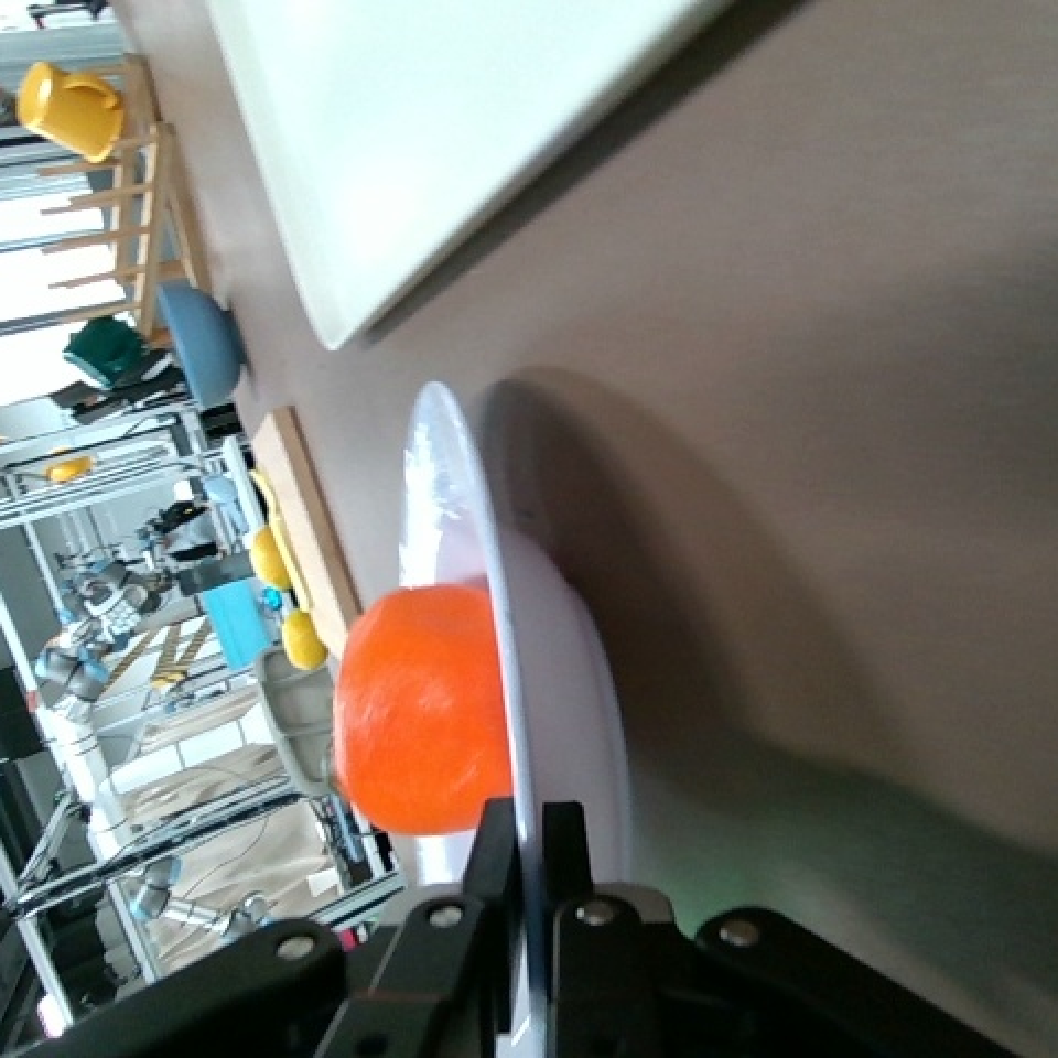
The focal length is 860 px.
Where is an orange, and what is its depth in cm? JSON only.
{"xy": [422, 759], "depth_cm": 19.6}
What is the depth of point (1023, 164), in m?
0.088
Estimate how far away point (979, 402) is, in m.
0.102
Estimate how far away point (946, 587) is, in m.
0.116
